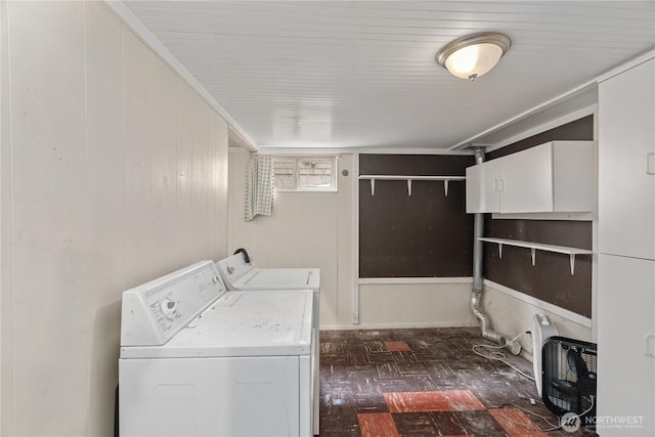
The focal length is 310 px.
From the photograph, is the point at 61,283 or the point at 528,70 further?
the point at 528,70

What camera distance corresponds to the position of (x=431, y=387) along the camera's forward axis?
8.03 feet

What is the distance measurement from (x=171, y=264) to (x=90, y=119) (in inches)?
29.2

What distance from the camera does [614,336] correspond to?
163 centimetres

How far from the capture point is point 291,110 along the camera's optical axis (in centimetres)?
235

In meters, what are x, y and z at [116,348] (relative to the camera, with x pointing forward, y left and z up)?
(1.11, 0.76, -0.47)

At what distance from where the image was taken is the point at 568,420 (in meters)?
2.02

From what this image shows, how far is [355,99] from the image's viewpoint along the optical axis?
6.93 feet

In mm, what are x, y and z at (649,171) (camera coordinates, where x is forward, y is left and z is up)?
(1456, -1525, 223)

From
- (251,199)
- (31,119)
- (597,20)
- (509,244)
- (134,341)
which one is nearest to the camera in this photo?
(31,119)

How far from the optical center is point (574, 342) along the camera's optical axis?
2.06m

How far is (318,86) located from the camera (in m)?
1.89

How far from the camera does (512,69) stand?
1.66 meters

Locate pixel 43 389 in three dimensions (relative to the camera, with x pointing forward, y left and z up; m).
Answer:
(0.80, 0.74, -0.45)

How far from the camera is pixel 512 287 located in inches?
126

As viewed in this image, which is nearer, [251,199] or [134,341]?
[134,341]

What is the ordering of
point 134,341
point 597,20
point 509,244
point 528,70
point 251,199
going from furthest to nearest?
point 251,199, point 509,244, point 528,70, point 597,20, point 134,341

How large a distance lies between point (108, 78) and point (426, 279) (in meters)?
3.58

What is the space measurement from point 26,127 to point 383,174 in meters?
3.36

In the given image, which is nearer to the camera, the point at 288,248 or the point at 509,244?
the point at 509,244

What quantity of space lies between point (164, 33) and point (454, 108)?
1.95m

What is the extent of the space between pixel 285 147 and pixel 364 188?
109cm

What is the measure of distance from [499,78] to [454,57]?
0.51 meters
